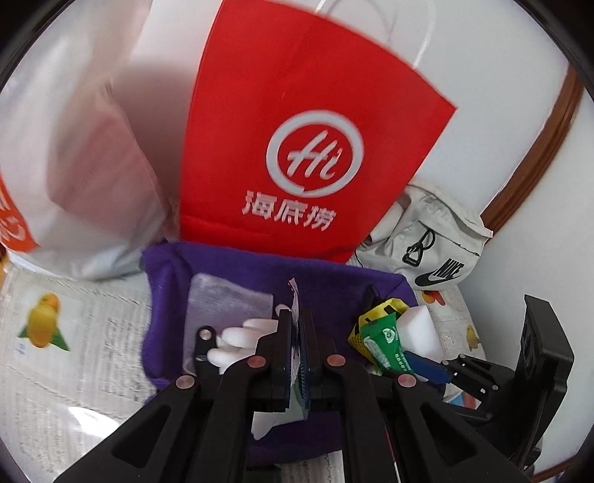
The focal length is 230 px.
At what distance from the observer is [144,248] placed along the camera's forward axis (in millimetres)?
199

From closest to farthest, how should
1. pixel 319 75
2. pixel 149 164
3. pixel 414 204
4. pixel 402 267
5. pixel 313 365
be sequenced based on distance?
pixel 313 365 < pixel 319 75 < pixel 149 164 < pixel 414 204 < pixel 402 267

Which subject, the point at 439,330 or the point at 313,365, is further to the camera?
the point at 439,330

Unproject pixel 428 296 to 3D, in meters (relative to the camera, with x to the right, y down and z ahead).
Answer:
(0.276, 0.077, 0.402)

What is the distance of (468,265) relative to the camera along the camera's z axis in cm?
37.4

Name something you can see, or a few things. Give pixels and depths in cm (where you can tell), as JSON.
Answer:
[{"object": "yellow packet", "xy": [378, 312]}, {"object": "white glove", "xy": [241, 334], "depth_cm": 16.4}]

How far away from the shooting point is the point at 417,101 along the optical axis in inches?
5.62

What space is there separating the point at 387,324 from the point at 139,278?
0.265 metres

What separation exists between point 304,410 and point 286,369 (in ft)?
0.481

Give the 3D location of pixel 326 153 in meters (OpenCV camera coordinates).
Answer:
(0.029, -0.090, 0.180)

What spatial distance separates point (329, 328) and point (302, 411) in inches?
4.29

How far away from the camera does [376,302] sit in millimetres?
308

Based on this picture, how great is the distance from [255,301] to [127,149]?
197mm

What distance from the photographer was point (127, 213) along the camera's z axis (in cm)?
16.1

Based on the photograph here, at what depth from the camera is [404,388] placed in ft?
0.199

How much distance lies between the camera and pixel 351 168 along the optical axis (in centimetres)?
19.4

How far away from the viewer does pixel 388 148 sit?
0.180 meters

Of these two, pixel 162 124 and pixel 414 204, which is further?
pixel 414 204
